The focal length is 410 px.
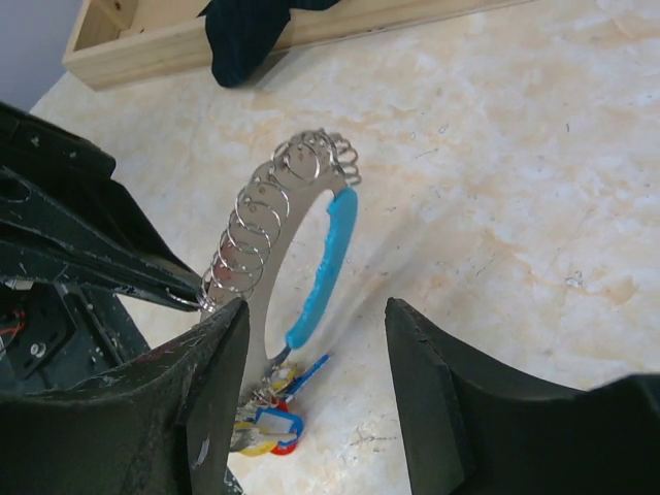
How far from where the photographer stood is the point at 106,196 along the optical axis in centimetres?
18.9

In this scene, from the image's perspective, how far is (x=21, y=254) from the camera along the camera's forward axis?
14.3cm

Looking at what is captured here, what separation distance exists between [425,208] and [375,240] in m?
0.05

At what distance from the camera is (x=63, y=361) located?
38.3 cm

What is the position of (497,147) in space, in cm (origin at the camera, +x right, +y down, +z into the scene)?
(13.0, -8.0, 31.2)

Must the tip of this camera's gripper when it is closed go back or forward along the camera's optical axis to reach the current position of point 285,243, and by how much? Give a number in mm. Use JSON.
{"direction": "forward", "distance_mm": 35}

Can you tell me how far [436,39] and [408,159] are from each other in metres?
0.12

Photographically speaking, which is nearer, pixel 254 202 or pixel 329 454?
pixel 254 202

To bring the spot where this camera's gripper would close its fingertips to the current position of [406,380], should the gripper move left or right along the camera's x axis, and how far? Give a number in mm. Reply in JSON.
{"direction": "right", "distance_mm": 25}

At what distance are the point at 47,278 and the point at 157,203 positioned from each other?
0.28 m

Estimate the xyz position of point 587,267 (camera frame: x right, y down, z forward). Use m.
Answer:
(0.170, 0.011, 0.264)

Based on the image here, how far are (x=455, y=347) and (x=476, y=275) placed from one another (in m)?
0.20

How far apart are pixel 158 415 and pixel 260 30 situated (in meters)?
0.38

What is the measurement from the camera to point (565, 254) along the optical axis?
27.1 centimetres

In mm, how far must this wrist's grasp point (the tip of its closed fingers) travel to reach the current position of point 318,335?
168

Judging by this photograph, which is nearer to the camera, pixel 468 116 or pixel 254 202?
pixel 254 202

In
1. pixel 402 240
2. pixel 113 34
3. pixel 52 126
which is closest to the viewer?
pixel 52 126

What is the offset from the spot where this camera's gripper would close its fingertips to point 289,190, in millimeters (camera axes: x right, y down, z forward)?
(-14, -47, 30)

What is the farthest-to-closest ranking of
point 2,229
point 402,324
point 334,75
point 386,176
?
point 334,75
point 386,176
point 2,229
point 402,324

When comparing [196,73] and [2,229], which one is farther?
[196,73]

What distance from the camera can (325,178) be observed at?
194 mm

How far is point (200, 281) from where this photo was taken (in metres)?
0.18

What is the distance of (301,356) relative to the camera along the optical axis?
0.31m

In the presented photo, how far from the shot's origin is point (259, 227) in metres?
0.17

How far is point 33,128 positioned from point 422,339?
17.0 centimetres

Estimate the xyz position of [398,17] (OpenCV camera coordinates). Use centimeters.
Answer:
(6.4, -21.7, 37.3)

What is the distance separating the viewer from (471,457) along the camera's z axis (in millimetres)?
66
